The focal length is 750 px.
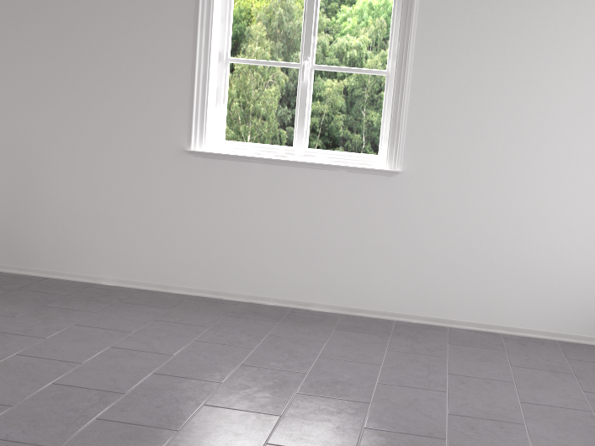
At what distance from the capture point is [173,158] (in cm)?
442

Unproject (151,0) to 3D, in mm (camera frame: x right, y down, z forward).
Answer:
(-825, -1258, 4336)

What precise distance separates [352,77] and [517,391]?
6.79ft

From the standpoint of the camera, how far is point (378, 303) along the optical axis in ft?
14.0

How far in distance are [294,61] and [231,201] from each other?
90 centimetres

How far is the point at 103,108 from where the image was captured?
14.7ft

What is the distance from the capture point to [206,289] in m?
4.47

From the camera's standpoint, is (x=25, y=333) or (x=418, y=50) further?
(x=418, y=50)

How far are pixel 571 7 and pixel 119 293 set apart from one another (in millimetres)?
2956

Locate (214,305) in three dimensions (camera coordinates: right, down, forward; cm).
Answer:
(-48, 47, 430)

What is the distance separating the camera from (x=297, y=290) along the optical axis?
4361 millimetres

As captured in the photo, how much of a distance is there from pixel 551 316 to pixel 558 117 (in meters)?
1.10

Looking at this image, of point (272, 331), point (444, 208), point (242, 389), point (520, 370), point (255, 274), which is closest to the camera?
point (242, 389)

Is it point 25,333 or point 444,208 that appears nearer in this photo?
point 25,333

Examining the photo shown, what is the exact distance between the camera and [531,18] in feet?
12.9

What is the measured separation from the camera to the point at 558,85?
394 cm

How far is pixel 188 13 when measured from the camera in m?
4.30

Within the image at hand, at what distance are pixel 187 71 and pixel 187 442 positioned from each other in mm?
2463

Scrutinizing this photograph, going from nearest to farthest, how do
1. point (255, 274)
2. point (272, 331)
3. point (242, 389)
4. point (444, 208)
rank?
point (242, 389), point (272, 331), point (444, 208), point (255, 274)

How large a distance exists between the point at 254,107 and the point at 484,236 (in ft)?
5.10

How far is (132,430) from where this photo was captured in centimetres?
254

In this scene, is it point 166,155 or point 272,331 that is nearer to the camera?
point 272,331

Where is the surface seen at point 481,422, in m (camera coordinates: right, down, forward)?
(0.71, 0.77, 2.81)
